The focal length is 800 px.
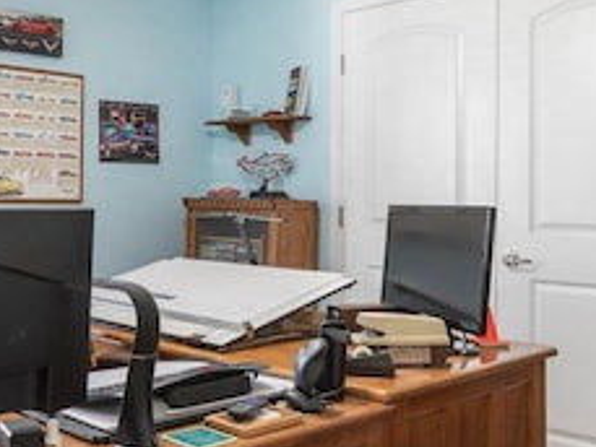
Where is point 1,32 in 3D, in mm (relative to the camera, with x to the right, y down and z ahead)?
(-1514, -986, 3866)

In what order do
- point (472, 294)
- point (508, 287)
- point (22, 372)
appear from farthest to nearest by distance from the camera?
point (508, 287)
point (472, 294)
point (22, 372)

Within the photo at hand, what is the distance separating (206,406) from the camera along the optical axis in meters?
1.79

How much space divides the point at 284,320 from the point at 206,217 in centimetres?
214

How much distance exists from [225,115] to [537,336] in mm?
2091

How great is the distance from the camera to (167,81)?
15.7 ft

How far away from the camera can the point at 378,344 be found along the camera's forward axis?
7.30 feet

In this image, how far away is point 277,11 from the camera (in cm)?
473

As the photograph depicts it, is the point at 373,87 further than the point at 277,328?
Yes

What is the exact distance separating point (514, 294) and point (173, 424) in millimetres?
2565

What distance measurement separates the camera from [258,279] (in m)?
2.75

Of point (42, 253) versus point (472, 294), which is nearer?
point (42, 253)

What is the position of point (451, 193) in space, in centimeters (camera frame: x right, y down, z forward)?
(70, -15, 414)

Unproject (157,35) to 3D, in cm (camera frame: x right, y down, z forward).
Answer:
(-85, -113, 471)

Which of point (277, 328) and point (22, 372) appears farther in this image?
point (277, 328)

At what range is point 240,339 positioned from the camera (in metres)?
2.40

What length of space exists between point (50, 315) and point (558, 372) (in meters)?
2.98

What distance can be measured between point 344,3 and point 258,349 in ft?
8.31

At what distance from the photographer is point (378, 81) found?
4340 mm

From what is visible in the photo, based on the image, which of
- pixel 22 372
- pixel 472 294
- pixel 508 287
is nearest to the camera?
pixel 22 372

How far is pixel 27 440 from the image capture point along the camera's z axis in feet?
4.44

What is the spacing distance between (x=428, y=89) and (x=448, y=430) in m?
2.29

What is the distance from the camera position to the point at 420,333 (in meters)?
2.29
